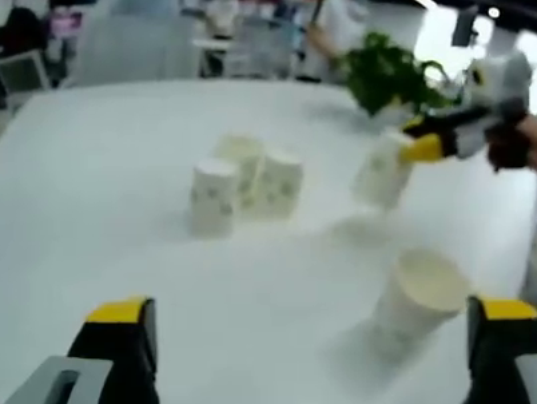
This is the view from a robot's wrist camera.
**Swinging the camera left or right: which one points it more at the green plant?**
right

**In image coordinates where y increases downward, which object has the bigger y value: the green plant or the paper cup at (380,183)?**
the paper cup

**If the image were rotated 180 degrees, which side would the green plant be on, right or left?**
left

**Moving the paper cup away from the photo's centre by pulling: which side is the puller on, right or left?**
right

